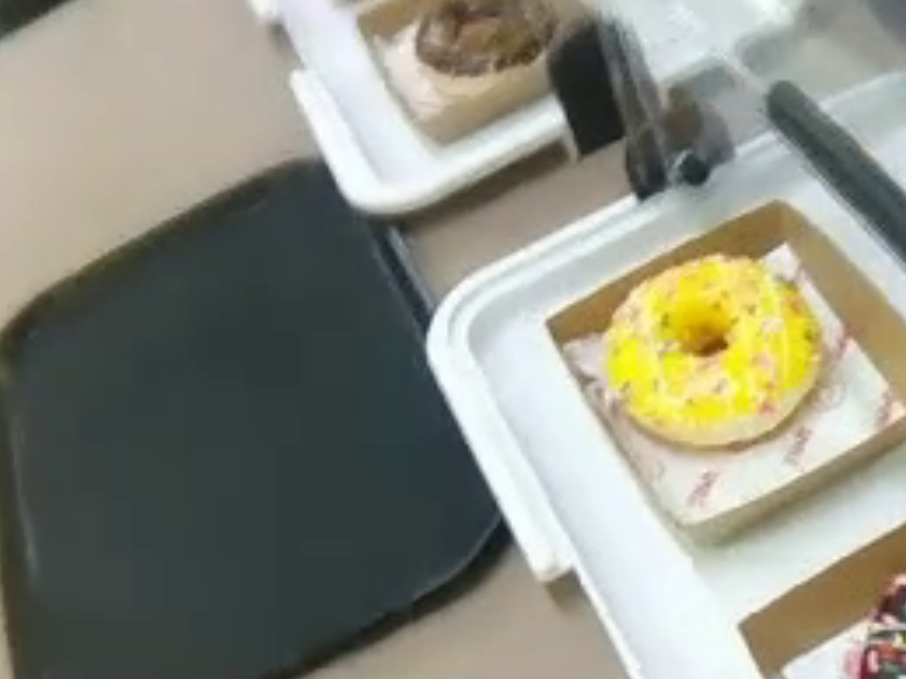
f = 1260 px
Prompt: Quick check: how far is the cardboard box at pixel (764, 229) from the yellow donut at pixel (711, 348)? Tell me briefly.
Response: Around 71 mm.

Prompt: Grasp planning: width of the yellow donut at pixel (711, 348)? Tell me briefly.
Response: I'd say 92 mm.

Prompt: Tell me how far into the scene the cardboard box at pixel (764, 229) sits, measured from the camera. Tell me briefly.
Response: The camera is 589 mm from the cardboard box at pixel (764, 229).

